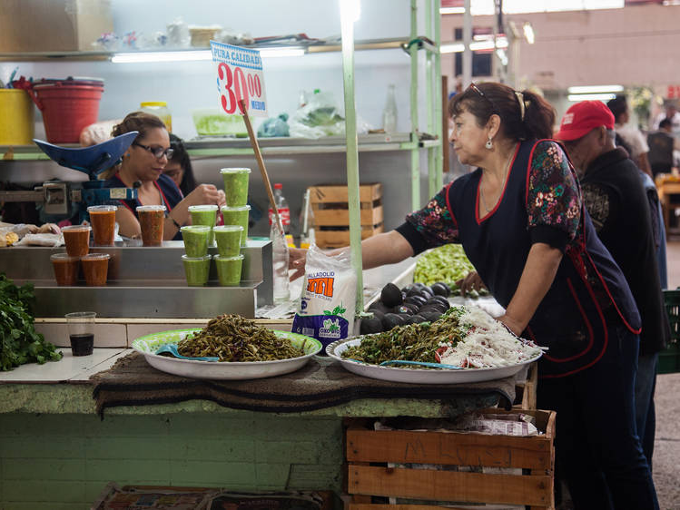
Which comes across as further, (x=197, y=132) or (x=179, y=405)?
(x=197, y=132)

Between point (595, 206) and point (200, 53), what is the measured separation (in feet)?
10.5

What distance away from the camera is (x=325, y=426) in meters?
2.40

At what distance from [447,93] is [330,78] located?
1209mm

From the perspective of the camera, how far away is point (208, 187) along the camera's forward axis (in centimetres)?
341

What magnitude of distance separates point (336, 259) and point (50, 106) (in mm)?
3846

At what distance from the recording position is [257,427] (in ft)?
7.95

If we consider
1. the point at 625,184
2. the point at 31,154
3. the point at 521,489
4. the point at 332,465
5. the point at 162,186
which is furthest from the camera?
the point at 31,154

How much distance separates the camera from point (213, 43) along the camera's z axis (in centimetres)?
243

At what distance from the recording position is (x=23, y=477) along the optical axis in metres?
2.53

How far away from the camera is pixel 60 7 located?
5647 mm

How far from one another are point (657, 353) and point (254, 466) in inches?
77.0

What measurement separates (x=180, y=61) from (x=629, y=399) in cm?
461

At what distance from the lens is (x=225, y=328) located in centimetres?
210

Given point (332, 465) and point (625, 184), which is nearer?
point (332, 465)

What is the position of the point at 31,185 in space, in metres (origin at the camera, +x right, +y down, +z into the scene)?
(-1.29, -0.29, 3.08)

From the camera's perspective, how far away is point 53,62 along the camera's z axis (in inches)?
241

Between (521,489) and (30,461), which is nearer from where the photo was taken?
(521,489)

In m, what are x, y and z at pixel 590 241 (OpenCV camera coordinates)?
(0.90, -0.05, 2.67)

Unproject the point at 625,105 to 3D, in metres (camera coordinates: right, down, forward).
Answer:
(2.47, -1.30, 6.42)

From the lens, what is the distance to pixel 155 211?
268 centimetres

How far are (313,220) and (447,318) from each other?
333 cm

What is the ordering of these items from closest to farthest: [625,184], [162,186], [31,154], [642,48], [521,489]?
[521,489], [625,184], [162,186], [31,154], [642,48]
